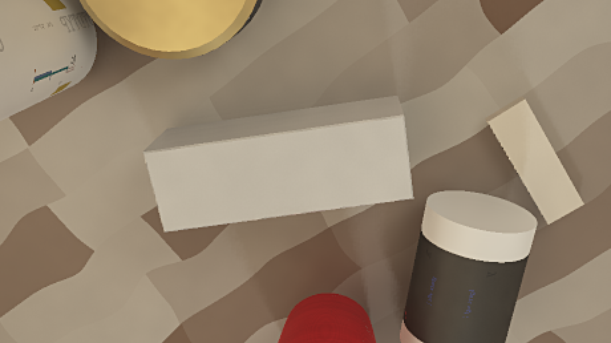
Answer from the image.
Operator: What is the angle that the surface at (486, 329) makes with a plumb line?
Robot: Roughly 70°
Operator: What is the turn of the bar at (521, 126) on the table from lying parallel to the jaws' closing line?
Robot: Roughly 55°
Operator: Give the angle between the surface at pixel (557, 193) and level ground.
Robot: Roughly 0°
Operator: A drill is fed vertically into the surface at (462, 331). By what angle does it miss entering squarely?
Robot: Roughly 5°
